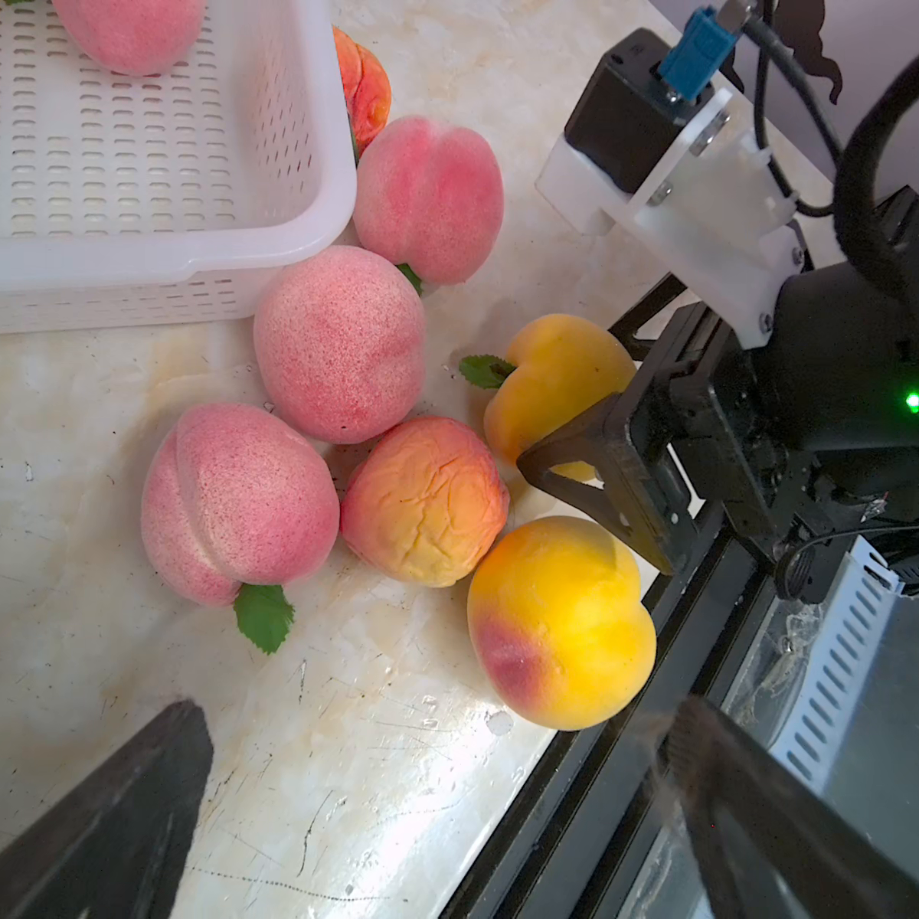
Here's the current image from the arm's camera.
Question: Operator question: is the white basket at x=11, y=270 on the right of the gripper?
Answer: no

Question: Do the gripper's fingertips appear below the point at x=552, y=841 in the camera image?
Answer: no

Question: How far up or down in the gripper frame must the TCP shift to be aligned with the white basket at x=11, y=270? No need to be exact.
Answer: 0.06m up

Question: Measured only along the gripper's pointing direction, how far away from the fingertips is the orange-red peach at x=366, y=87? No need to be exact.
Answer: 0.27m

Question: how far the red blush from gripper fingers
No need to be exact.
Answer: 0.12m

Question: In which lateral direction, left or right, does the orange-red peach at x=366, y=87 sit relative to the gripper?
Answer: left

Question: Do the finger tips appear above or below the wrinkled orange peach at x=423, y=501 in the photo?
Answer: below

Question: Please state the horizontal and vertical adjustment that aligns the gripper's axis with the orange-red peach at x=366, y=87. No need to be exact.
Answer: 0.04m to the left, 0.12m up

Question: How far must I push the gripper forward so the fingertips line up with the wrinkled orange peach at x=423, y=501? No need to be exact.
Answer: 0.11m

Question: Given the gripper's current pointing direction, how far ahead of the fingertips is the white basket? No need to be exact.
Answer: 0.10m

